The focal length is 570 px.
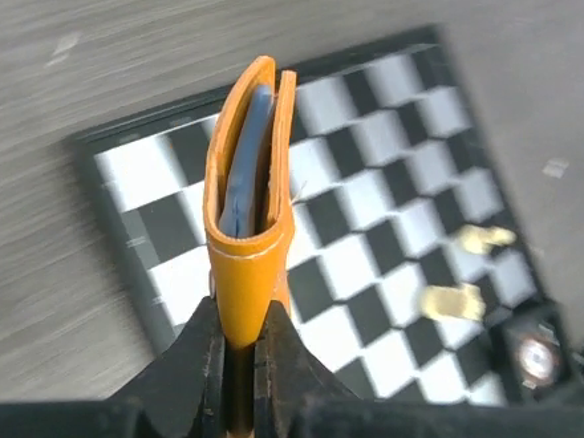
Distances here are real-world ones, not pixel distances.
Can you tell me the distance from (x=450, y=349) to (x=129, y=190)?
258 millimetres

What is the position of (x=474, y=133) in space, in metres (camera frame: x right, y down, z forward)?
(0.147, -0.069, 0.479)

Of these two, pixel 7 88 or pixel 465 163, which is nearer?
pixel 7 88

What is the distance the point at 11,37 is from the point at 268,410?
32.0 centimetres

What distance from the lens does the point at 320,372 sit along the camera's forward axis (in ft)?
0.31

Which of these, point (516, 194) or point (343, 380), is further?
point (516, 194)

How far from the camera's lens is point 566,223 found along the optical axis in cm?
55.6

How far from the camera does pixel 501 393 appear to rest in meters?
0.45

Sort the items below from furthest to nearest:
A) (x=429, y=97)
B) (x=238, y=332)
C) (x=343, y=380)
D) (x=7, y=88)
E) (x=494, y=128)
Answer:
(x=494, y=128), (x=429, y=97), (x=343, y=380), (x=7, y=88), (x=238, y=332)

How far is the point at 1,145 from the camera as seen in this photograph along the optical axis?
1.012ft

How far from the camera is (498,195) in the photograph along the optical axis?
0.48m

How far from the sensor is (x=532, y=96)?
1.843 feet

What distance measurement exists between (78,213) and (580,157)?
1.592 ft

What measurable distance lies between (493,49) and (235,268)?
505 mm

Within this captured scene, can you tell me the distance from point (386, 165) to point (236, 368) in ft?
1.07

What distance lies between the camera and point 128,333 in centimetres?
32.7

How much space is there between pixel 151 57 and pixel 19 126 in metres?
0.10

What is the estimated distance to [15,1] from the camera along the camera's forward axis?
1.069 ft

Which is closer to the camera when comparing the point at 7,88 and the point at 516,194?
the point at 7,88

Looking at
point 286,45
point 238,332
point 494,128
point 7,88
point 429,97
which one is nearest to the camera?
point 238,332

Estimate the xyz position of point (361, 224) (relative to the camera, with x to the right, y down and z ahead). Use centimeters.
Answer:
(4.7, 0.4, 40.3)

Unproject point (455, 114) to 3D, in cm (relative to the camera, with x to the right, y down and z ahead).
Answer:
(13.0, -8.3, 47.2)

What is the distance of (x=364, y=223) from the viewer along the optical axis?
15.90 inches
